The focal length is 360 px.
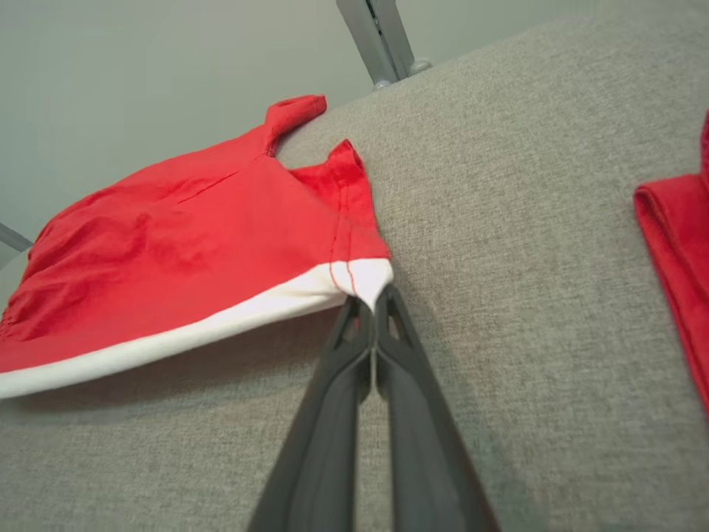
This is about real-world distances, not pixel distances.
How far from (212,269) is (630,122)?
205 mm

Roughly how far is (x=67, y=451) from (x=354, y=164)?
20.5cm

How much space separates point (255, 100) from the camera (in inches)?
21.71

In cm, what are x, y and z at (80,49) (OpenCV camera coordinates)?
(-38.5, -30.4, 49.7)

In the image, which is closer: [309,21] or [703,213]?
[703,213]

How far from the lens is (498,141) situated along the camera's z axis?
0.168m

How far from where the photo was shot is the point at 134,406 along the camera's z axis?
17.2cm

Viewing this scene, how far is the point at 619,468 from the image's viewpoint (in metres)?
0.087

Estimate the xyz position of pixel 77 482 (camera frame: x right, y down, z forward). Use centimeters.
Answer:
(-12.7, 9.9, 16.4)

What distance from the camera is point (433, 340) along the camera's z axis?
0.125 m

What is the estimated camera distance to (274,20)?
466 millimetres

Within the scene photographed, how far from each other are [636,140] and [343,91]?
0.472 meters

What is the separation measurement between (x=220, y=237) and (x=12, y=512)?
17.3 cm

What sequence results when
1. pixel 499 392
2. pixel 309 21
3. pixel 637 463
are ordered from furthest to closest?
1. pixel 309 21
2. pixel 499 392
3. pixel 637 463

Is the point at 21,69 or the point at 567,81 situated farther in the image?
the point at 21,69

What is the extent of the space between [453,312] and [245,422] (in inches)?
3.47

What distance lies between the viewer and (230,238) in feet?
0.671

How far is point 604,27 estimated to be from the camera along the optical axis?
0.187 metres

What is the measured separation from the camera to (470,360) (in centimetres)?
11.6

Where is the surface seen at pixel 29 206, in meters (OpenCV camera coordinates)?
(-0.665, -0.122, 0.730)

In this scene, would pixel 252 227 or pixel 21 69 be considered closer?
pixel 252 227

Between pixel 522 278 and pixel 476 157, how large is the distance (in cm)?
7.0

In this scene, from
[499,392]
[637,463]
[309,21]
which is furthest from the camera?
[309,21]
